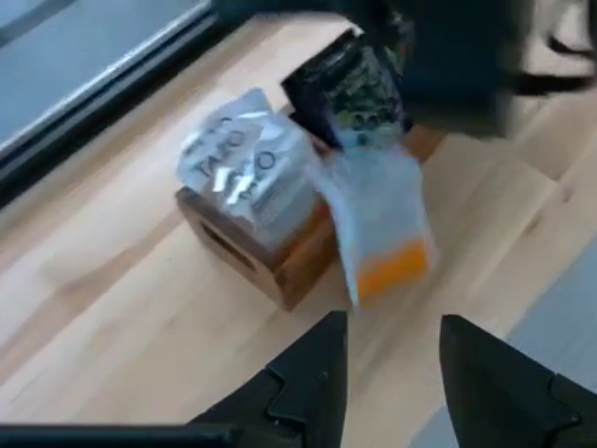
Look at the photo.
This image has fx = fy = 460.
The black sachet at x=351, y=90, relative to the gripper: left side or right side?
The black sachet at x=351, y=90? left.
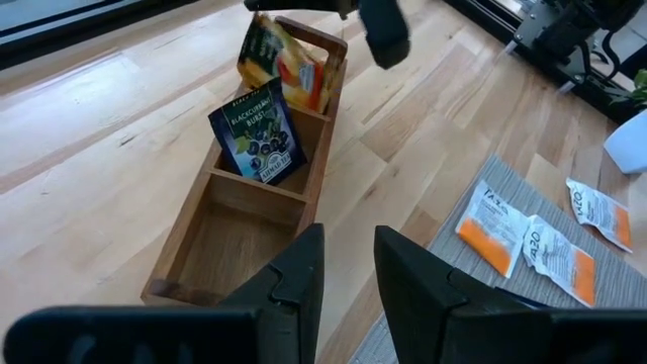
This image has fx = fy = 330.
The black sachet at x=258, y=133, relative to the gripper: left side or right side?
The black sachet at x=258, y=133? left.
